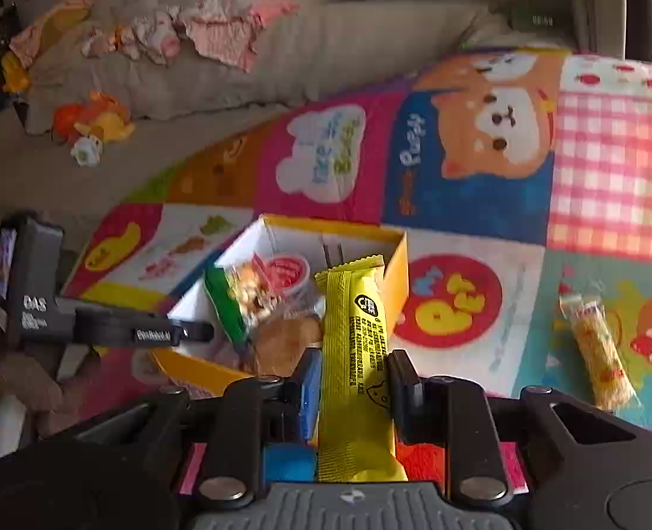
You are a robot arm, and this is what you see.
Camera distance of the yellow bar at column 354, row 359? (Unit: meters)
The depth of the yellow bar at column 354, row 359 is 0.126 meters.

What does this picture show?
A black gripper holds a yellow-wrapped snack in front of an open box of packaged items on a colourful patterned cover.

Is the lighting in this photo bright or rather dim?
Rather dim

Tell me the depth offset from point column 170, row 250 to point column 25, row 96. (Unit: meters)
From the viewpoint, point column 25, row 96 is farther than point column 170, row 250 by approximately 1.160 meters.

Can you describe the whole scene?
In the foreground, a black gripper grasps a snack in a yellow wrapper, with an open white and yellow box of packaged items just behind it. The box sits on a colourful patchwork-style cover printed with cartoon animals, where another wrapped snack lies to the right and a second black gripper reaches in from the left. Behind them is a beige cushioned surface with pink clothing and an orange soft toy on it.

